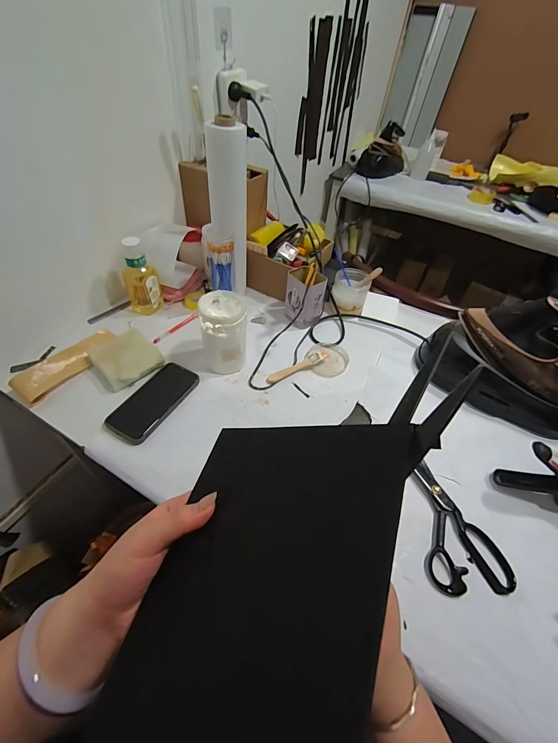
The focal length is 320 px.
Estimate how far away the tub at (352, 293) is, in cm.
76.4
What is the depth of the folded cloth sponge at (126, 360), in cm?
60.7
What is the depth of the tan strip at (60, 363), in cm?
59.1
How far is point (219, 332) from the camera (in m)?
0.558
